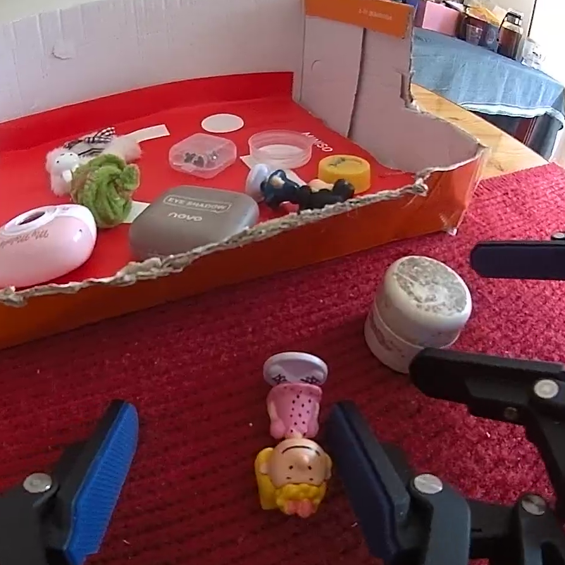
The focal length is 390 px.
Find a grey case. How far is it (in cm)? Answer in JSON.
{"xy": [187, 217], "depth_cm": 15.3}
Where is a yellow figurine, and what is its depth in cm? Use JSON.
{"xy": [293, 471], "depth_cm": 9.5}
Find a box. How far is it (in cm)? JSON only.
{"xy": [331, 60], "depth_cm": 24.8}
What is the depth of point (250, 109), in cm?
29.0
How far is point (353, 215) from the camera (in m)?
0.13
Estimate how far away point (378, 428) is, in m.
0.12
